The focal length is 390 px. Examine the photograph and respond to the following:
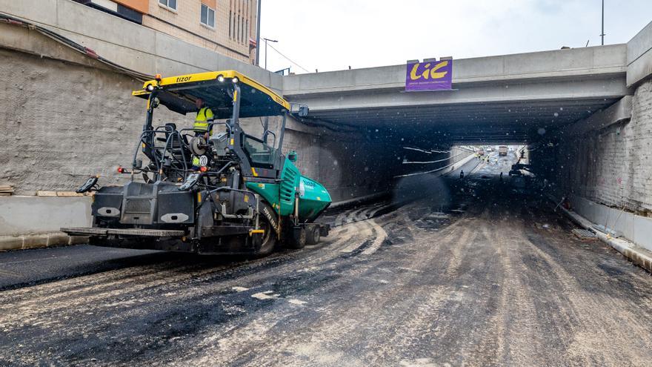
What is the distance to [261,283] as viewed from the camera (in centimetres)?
536

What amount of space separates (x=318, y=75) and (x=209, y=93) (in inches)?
381

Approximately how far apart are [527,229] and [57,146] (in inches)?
505

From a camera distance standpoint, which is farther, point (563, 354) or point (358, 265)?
point (358, 265)

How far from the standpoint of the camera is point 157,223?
5.35 m

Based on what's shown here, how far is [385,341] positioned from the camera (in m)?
3.60

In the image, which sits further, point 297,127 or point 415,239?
point 297,127

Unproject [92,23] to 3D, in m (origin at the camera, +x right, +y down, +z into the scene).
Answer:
(-5.69, -3.90, 9.48)

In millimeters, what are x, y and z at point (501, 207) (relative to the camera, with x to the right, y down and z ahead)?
(7965, 1107, 17625)

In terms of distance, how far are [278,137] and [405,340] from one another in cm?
515

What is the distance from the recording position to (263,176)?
691 cm

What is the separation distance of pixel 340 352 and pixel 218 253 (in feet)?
9.92

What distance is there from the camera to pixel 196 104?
7.31 m

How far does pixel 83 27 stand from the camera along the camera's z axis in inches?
367

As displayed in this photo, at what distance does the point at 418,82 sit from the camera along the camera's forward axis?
14.0m

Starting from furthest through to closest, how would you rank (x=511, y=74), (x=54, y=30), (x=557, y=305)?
1. (x=511, y=74)
2. (x=54, y=30)
3. (x=557, y=305)

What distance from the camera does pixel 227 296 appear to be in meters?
4.70

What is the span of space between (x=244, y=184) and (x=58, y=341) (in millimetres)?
3531

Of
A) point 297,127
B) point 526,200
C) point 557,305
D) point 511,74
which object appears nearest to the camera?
point 557,305

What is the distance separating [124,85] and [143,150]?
4.56 m

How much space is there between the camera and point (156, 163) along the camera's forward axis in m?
6.59

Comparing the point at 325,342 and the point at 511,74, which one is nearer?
the point at 325,342

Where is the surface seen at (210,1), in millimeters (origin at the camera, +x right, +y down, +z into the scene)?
(-8515, -13384, 28594)
